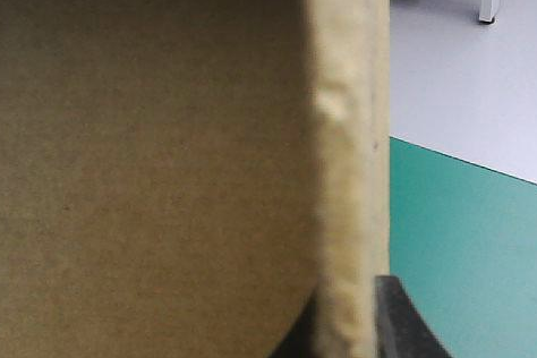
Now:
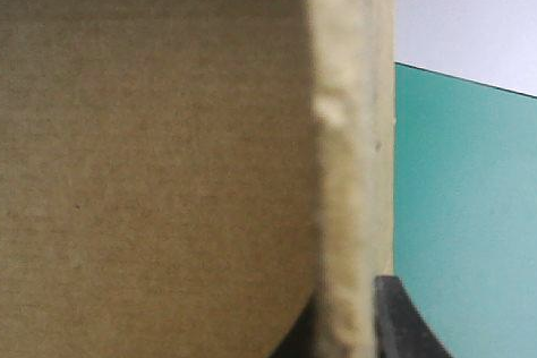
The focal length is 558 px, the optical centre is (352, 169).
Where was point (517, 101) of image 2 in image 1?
[443, 161]
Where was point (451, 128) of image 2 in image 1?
[398, 175]
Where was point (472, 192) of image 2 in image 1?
[405, 215]
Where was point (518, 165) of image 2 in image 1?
[437, 201]
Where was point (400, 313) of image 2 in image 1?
on the gripper
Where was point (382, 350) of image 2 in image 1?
on the gripper
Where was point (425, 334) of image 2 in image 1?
on the gripper
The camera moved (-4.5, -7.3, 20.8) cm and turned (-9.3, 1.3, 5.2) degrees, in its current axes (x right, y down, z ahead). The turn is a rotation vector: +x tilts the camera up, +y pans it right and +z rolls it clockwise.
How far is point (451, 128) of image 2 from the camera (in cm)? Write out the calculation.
Match in image 1: (398, 175)
Lens distortion: small
Without the rotation = (398, 175) rotated by (9.3, -1.3, -5.2) degrees = (382, 80)
Disparity in x = 382 − 451 = -69 px
Pixels from centre = 382 − 352 = 30 px
Depth = (focal length × move right − pixels from centre × move ahead) ÷ disparity = (558 × (-4.5) − 30 × 20.8) ÷ (-69) = (-2511 − 624) ÷ (-69) = -3135 ÷ (-69) = 45.4 cm
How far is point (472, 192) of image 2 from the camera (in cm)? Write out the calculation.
Match in image 1: (405, 215)
Lens distortion: small
Without the rotation = (405, 215) rotated by (9.3, -1.3, -5.2) degrees = (392, 120)
Disparity in x = 392 − 472 = -80 px
Pixels from centre = 392 − 352 = 40 px
Depth = (focal length × move right − pixels from centre × move ahead) ÷ disparity = (558 × (-4.5) − 40 × 20.8) ÷ (-80) = (-2511 − 832) ÷ (-80) = -3343 ÷ (-80) = 41.8 cm
